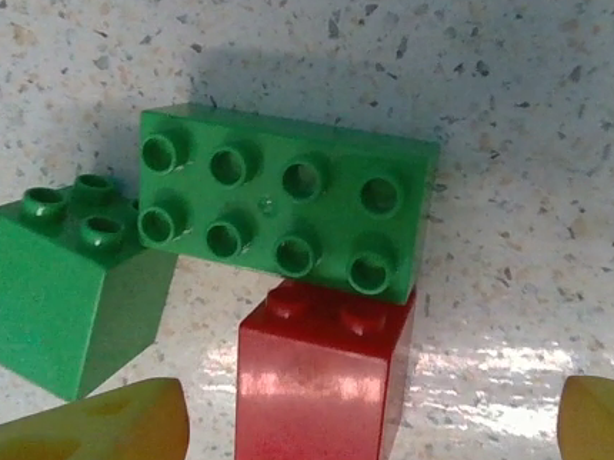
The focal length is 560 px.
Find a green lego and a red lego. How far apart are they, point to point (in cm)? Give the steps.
Green lego: pixel (70, 296), depth ≈ 12.1 cm
Red lego: pixel (321, 350), depth ≈ 10.9 cm
Gap across the image ≈ 5.7 cm
Depth gap = 12.1 − 10.9 = 1.2 cm
Total distance = √(gap across the image² + depth gap²) = √(5.7² + 1.2²) = 5.8 cm
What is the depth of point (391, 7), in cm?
12.1
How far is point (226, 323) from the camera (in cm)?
15.1
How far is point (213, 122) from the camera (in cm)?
11.8
